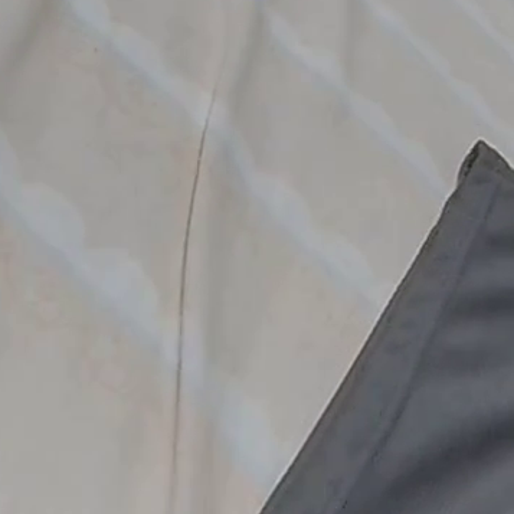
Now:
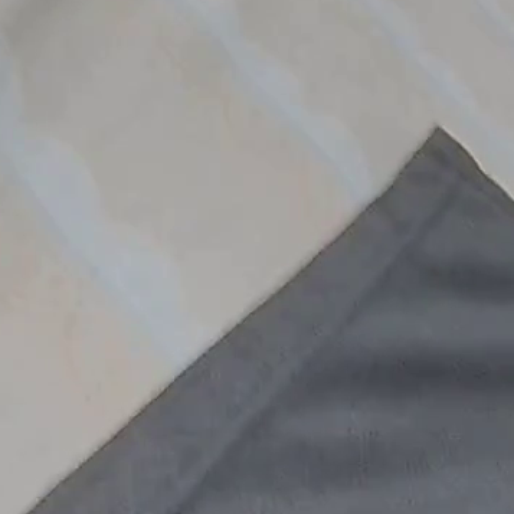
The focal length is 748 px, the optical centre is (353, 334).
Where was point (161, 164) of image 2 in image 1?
[336, 189]
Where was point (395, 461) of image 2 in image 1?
[498, 355]
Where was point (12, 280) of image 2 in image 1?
[284, 270]
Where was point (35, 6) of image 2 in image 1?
[234, 85]
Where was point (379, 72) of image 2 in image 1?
[433, 101]
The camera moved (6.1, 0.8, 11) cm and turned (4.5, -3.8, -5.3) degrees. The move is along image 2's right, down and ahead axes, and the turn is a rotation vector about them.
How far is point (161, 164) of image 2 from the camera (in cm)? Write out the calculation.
Match in image 1: (336, 189)
Lens distortion: small
With the camera's turn undone = (336, 189) rotated by (-4.5, 3.8, 5.3) degrees = (396, 250)
Disparity in x = 396 - 161 = 235 px
Pixels from centre = 396 - 353 = 43 px
Depth = (focal length × move right - pixels from centre × move ahead) / disparity = (748 × 6.1 - 43 × 11) / 235 = (4562.8 - 473) / 235 = 4089.8 / 235 = 17.4 cm
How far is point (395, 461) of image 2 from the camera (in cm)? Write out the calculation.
Match in image 1: (498, 355)
Lens distortion: small
With the camera's turn undone = (498, 355) rotated by (-4.5, 3.8, 5.3) degrees = (546, 431)
Disparity in x = 546 - 395 = 151 px
Pixels from centre = 546 - 353 = 193 px
Depth = (focal length × move right - pixels from centre × move ahead) / disparity = (748 × 6.1 - 193 × 11) / 151 = (4562.8 - 2123) / 151 = 2439.8 / 151 = 16.2 cm
